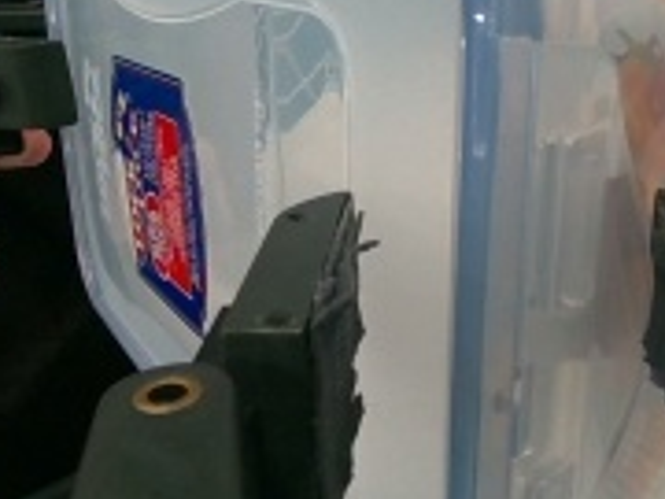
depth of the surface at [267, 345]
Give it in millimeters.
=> About 73 mm from the camera.
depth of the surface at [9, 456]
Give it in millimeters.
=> About 1376 mm from the camera.
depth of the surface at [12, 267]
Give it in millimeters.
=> About 1294 mm from the camera.
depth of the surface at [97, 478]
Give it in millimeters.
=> About 60 mm from the camera.
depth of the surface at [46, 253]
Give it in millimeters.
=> About 1314 mm from the camera.
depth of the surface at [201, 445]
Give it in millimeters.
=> About 63 mm from the camera.
